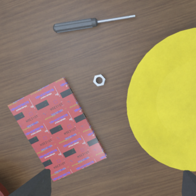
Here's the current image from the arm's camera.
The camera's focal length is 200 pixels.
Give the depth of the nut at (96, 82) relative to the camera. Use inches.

It's roughly 14 inches from the lens.

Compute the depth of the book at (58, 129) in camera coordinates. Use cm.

The book at (58, 129) sits about 39 centimetres away.

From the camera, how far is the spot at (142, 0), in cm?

34 centimetres.

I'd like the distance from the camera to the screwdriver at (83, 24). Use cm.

It's roughly 34 centimetres from the lens.

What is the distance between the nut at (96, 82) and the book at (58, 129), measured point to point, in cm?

The distance is about 12 centimetres.

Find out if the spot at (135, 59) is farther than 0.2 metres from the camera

Yes

